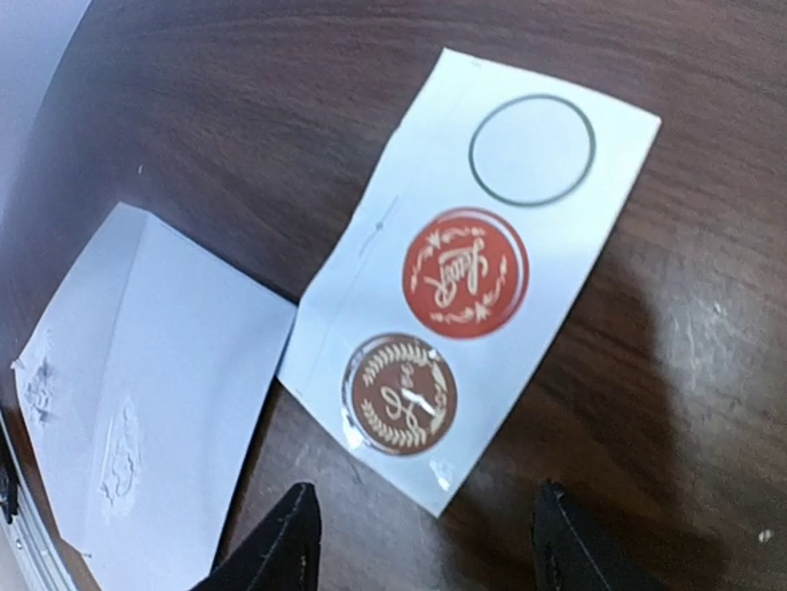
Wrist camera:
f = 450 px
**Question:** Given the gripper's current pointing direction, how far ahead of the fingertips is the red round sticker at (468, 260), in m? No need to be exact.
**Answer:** Projected onto the approach axis, the distance from the fingertips to the red round sticker at (468, 260) comes to 0.04 m.

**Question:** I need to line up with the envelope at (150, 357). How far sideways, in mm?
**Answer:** Centering the tool tip on the envelope at (150, 357) calls for a sideways translation of 116 mm to the left.

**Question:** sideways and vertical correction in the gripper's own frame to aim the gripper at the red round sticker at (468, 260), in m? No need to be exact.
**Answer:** To center the red round sticker at (468, 260) on the tool axis, the gripper moves 0.01 m to the right and 0.04 m up.

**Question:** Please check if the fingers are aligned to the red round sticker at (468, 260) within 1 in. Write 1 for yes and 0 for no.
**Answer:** 0

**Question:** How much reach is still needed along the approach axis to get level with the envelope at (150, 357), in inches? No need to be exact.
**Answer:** The approach depth from the fingertips to the envelope at (150, 357) is about 3 in.

